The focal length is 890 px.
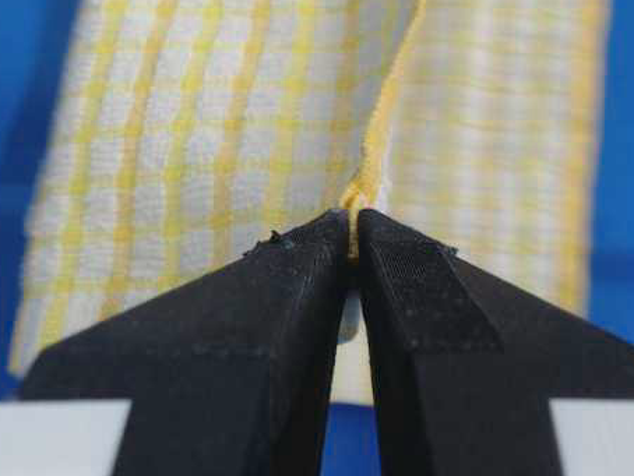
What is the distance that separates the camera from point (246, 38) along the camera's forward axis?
258mm

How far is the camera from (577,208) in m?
0.26

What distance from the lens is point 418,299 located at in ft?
0.32

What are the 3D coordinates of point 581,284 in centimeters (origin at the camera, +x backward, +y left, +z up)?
(-25.0, -7.5, -1.3)

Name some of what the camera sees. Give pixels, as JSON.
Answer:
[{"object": "hem", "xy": [356, 210]}]

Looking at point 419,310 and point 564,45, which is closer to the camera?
point 419,310

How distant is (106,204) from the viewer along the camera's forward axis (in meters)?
0.24

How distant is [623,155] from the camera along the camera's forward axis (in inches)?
10.51

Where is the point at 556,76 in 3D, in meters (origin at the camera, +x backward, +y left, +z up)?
(-0.269, -0.074, 0.050)

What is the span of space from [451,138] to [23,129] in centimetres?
12.3

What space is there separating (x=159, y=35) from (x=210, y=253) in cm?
6.8

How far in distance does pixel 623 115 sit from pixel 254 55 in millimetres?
115

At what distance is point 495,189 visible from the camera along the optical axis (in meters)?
0.25

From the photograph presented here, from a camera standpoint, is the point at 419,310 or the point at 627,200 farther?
the point at 627,200

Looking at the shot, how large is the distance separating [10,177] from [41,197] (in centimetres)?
1.2

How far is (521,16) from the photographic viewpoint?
0.27 meters

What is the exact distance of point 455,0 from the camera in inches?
10.63
